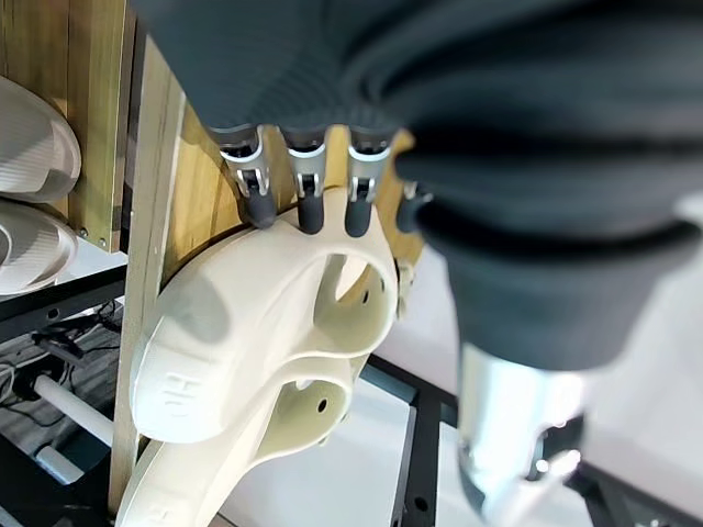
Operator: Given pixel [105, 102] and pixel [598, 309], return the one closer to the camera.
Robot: pixel [598, 309]
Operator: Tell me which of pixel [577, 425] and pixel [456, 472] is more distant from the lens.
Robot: pixel [456, 472]
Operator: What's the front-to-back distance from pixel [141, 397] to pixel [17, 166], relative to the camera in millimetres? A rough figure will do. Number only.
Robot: 233
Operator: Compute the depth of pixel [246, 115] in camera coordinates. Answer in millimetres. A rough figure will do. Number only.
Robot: 71
